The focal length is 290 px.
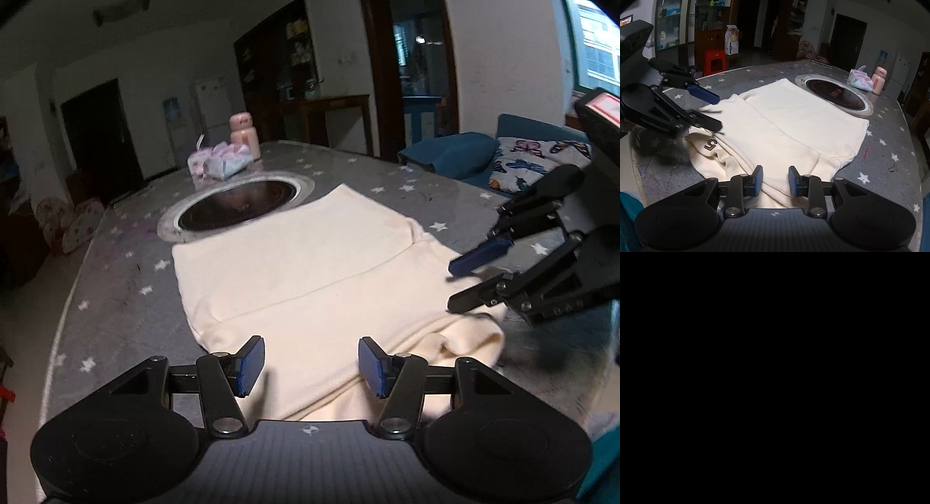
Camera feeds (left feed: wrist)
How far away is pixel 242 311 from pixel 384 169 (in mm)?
447

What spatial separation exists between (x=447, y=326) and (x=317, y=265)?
0.150 m

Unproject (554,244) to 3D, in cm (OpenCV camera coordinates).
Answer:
(31.3, -3.7, 27.2)

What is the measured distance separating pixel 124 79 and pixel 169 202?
4564 mm

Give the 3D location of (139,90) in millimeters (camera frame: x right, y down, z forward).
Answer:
(-2742, -2875, 3272)

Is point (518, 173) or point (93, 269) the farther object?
point (518, 173)

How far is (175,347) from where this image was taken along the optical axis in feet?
0.774

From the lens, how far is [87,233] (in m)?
2.510

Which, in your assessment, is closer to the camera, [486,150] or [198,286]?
[198,286]

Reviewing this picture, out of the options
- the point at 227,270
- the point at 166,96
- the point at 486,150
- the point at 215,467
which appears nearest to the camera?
the point at 215,467

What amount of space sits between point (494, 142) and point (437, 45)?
2.640 meters

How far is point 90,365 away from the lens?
0.729 feet

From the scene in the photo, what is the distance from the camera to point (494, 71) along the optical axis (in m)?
1.201

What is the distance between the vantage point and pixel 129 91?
3184 mm

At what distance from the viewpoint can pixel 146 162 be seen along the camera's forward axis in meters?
3.870

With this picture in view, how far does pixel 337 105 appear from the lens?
7.049 ft

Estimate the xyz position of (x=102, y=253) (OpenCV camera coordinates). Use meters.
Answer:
(-0.416, -0.038, 0.461)

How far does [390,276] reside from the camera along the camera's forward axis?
248 mm

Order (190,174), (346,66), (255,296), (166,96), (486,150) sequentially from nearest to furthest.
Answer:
(255,296) → (190,174) → (486,150) → (346,66) → (166,96)

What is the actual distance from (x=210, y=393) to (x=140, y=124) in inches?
197.84

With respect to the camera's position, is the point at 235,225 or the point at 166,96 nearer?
the point at 235,225

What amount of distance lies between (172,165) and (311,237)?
4.751 meters

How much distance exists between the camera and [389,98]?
7.171 feet
